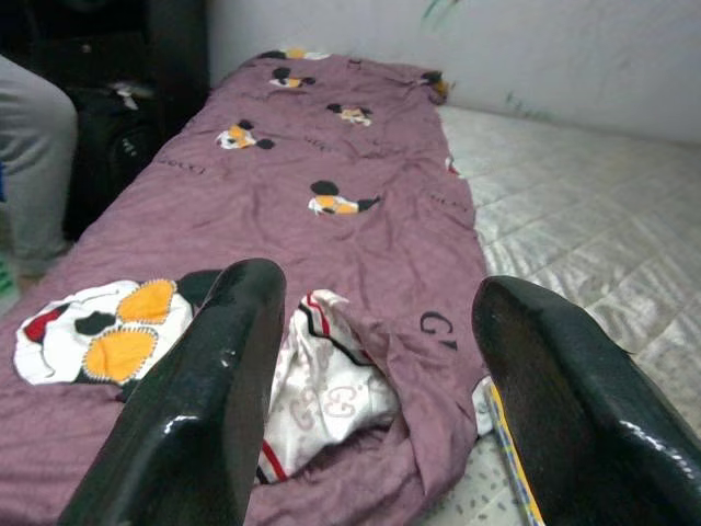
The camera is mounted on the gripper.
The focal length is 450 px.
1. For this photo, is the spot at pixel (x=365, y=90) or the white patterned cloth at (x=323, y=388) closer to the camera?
The white patterned cloth at (x=323, y=388) is nearer the lens.
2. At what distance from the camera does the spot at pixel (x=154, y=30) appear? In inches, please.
Close to 41.9 in.
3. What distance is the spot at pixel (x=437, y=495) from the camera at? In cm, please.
Roughly 34.3 cm from the viewpoint.
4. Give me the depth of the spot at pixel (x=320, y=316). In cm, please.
Maybe 45.9 cm.
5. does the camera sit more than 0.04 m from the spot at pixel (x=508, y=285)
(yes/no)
yes
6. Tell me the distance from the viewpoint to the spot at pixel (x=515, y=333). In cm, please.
I'd estimate 8.4 cm.
